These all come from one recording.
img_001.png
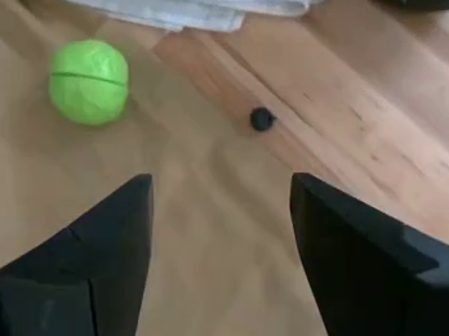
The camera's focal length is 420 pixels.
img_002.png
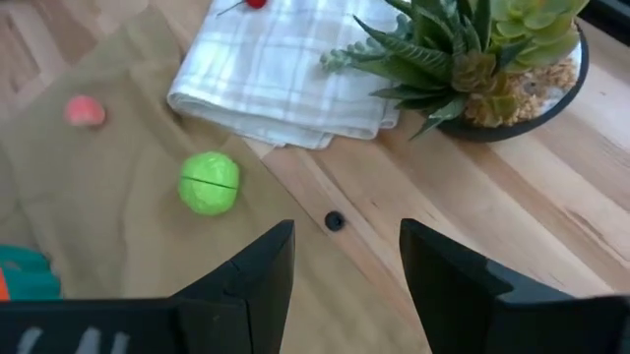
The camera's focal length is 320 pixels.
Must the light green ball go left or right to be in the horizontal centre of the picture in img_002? right
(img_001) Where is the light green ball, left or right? left
